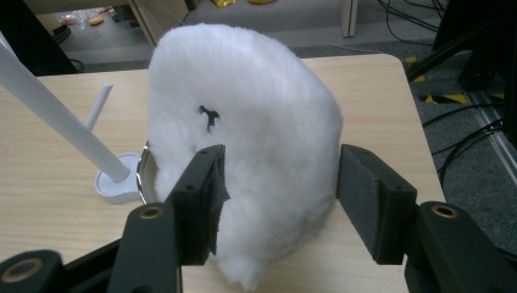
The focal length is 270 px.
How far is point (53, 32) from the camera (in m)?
2.04
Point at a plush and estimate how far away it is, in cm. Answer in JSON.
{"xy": [244, 141], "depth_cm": 10.4}
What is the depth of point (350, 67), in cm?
36.1
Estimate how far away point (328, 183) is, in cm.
9.4
